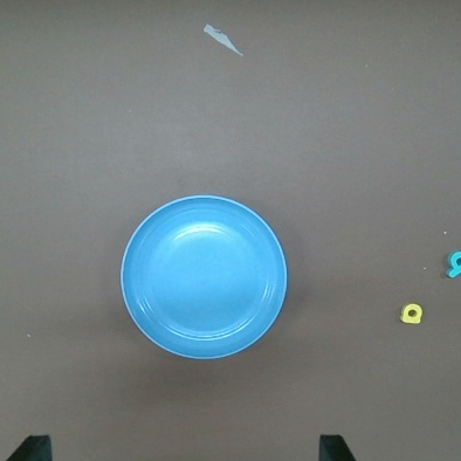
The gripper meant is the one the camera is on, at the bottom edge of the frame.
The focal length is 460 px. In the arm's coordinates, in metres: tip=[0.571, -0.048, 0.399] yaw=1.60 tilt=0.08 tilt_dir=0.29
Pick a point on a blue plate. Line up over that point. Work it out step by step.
Blue plate: at (204, 276)
Where the gripper would land: (200, 271)
Error right in the picture ≈ 0.004 m
Error up in the picture ≈ -0.006 m
Picture right, in the arm's axes = (cos(yaw), sin(yaw)) = (cos(1.60), sin(1.60)) = (-0.029, 1.000)
Picture up, in the arm's axes = (-sin(yaw), cos(yaw)) = (-1.000, -0.029)
Move = error right · picture right + error up · picture up = 0.004 · (-0.029, 1.000) + (-0.006) · (-1.000, -0.029) = (0.006, 0.004) m
Target = tip + move = (0.571, -0.048) + (0.006, 0.004) = (0.577, -0.044) m
Length of the move = √(0.006² + 0.004²) = 0.007 m
Lined up before moving (within 0.02 m)? 0.007 < 0.02, so yes
